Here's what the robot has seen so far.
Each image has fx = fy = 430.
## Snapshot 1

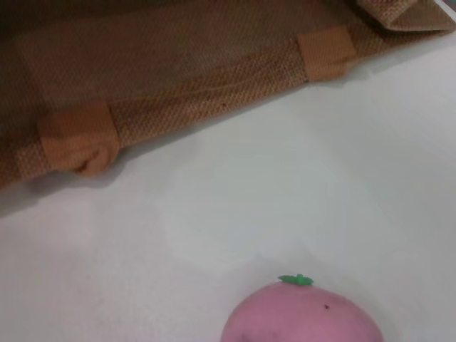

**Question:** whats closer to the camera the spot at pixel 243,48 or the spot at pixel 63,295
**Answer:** The spot at pixel 63,295

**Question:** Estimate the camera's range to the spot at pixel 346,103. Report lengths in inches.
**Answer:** 10.9 in

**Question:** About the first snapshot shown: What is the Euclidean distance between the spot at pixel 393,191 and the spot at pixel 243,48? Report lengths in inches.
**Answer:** 5.1 in

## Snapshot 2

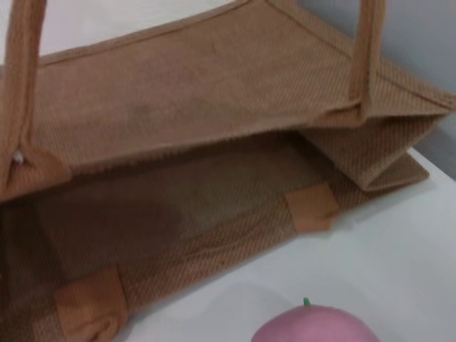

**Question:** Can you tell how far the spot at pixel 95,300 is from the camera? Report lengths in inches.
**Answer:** 10.4 in

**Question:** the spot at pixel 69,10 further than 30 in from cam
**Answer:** No

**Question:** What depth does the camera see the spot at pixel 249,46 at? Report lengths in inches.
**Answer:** 16.5 in

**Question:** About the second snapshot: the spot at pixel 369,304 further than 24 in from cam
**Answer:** No

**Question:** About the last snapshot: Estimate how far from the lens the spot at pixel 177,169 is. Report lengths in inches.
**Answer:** 13.4 in

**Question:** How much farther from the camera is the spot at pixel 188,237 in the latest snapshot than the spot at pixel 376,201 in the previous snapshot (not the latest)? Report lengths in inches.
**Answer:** 2.2 in

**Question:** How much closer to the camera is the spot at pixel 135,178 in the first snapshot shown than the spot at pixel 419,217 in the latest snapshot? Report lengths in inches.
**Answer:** 3.7 in

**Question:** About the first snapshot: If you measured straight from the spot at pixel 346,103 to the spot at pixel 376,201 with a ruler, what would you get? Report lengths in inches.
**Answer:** 2.7 in

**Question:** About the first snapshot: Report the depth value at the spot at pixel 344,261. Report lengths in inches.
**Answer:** 9.0 in

